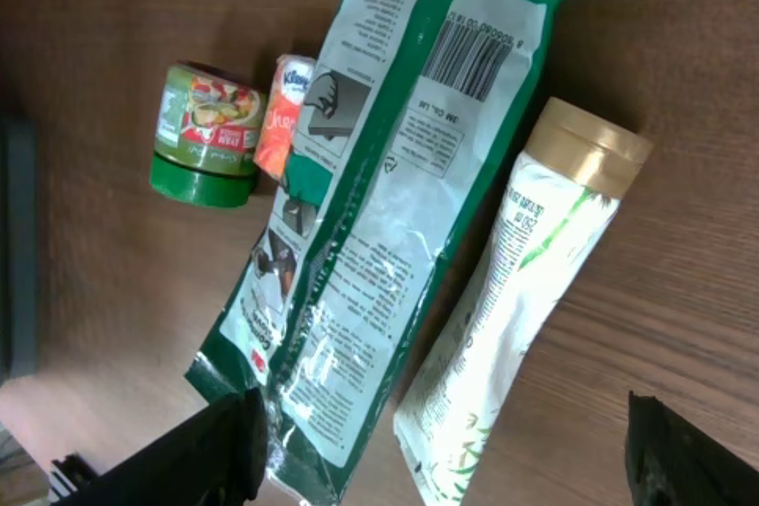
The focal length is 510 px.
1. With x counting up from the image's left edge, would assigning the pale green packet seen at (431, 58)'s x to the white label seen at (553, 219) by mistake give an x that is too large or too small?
too small
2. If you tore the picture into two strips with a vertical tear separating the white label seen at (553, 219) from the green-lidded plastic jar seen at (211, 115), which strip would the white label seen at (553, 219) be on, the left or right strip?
right
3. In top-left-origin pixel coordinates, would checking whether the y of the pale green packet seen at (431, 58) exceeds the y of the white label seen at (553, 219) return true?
no
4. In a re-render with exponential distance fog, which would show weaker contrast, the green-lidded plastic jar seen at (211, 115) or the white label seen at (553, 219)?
the green-lidded plastic jar
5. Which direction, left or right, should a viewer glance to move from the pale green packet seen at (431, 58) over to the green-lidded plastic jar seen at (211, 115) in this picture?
left
